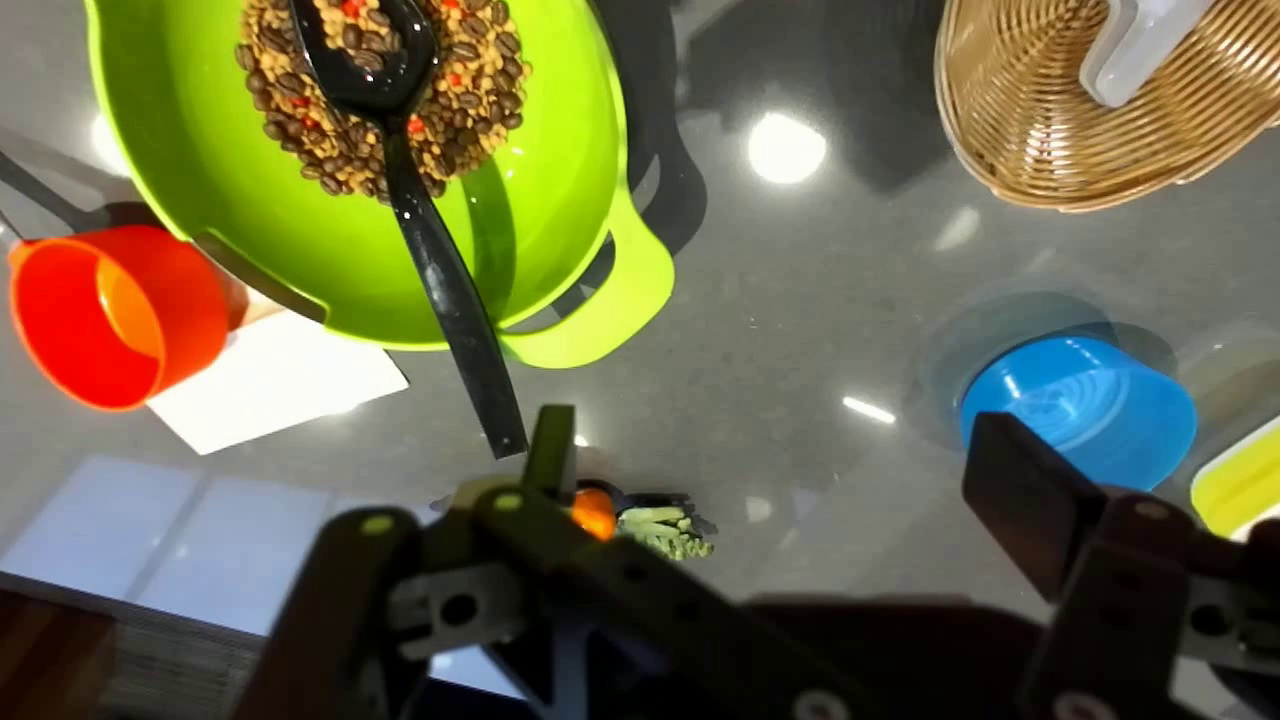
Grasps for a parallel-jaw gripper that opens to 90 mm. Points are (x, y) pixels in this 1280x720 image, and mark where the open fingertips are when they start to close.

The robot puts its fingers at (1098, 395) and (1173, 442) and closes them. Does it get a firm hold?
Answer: Yes

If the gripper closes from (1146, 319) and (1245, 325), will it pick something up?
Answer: No

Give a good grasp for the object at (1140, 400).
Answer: [[1098, 378], [1151, 333]]

